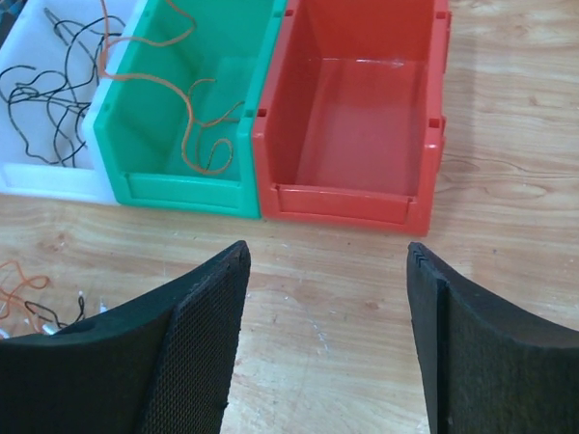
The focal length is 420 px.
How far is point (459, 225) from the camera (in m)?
0.31
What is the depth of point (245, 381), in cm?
28.9
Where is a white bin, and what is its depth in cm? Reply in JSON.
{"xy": [71, 178], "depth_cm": 32.7}
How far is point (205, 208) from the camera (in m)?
0.31
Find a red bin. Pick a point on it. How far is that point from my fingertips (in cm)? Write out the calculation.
Where the fingertips would meet: at (328, 254), depth ≈ 14.9 cm
Red bin: at (350, 121), depth ≈ 35.5 cm
Ahead = object depth - fingertip depth = 35.5 - 14.9 = 20.6 cm
Right of the fingertips ≈ 1.0 cm
Down from the fingertips ≈ -8.7 cm
Total distance = √(ahead² + right² + down²) = √(20.6² + 1.0² + (-8.7)²) = 22.4 cm
